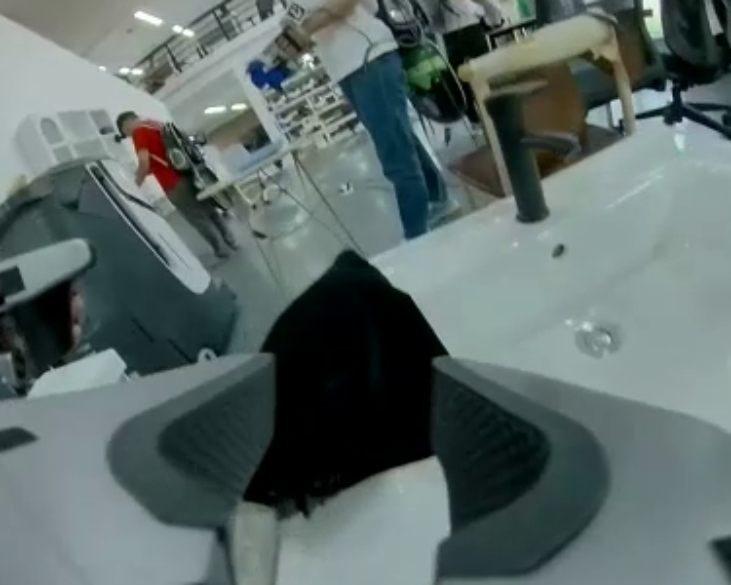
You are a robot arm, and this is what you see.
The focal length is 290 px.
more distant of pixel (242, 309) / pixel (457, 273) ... pixel (242, 309)
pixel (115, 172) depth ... 97.8 cm
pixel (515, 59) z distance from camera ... 34.7 cm
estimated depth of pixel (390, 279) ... 41.5 cm
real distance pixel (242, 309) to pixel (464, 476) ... 174.6 cm
